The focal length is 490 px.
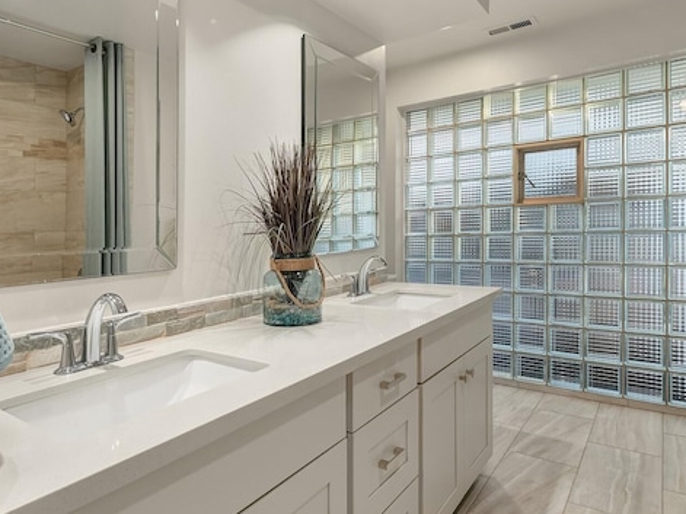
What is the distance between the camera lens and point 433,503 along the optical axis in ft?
5.03

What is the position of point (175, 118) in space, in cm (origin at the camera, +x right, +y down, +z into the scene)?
(-49, -40, 139)

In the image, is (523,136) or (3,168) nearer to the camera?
(3,168)

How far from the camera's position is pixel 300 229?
150 centimetres

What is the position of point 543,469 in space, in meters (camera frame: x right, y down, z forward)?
(0.89, 0.95, 2.22)

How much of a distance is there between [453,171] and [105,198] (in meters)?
2.72

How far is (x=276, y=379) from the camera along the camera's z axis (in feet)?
2.91

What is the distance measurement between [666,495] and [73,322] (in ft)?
7.41

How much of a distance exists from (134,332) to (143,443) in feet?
2.19

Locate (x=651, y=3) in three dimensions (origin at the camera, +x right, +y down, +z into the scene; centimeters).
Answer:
(166, -137, 278)

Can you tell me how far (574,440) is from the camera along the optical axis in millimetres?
2543

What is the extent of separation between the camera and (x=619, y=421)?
110 inches

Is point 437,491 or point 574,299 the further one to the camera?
point 574,299

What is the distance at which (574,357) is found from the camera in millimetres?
3162

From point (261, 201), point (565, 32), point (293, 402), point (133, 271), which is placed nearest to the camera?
point (293, 402)

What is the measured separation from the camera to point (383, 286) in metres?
2.50

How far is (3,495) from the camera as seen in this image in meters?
0.49

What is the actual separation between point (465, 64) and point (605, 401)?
232 cm

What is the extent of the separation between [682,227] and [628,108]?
74cm

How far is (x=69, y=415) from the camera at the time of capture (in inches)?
35.0

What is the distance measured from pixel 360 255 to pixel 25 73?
5.40ft

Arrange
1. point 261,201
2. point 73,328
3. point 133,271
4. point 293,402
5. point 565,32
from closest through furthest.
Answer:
point 293,402 → point 73,328 → point 133,271 → point 261,201 → point 565,32

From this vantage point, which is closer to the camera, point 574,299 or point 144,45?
point 144,45
